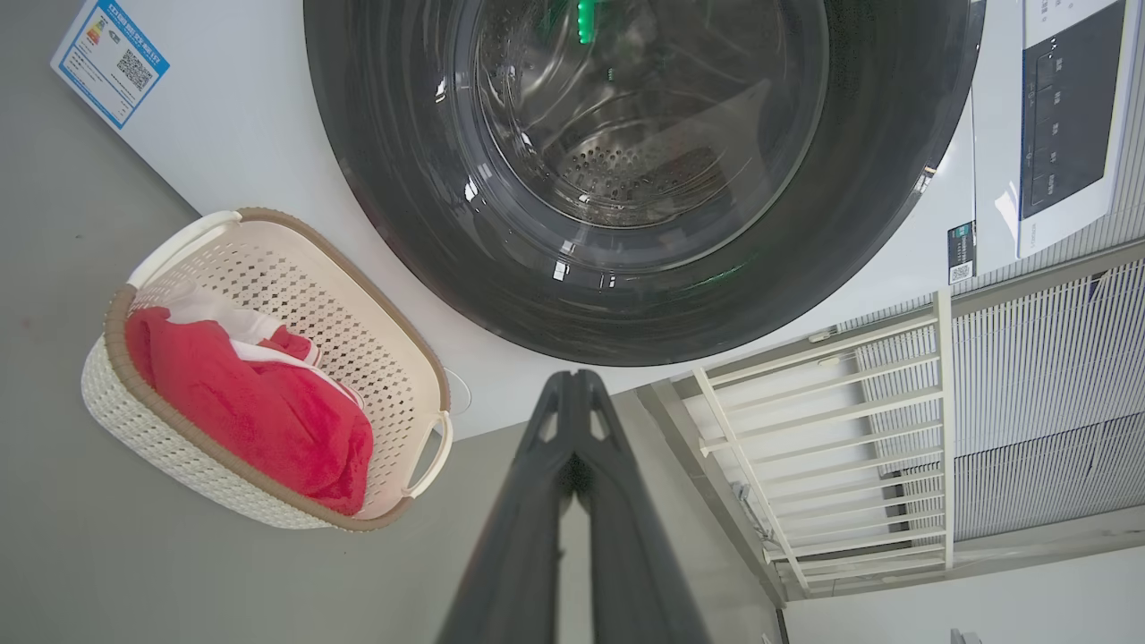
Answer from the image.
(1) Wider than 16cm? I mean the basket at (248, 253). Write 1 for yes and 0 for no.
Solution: 1
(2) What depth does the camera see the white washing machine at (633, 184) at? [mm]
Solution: about 445mm
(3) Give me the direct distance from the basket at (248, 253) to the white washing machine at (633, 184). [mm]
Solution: about 407mm
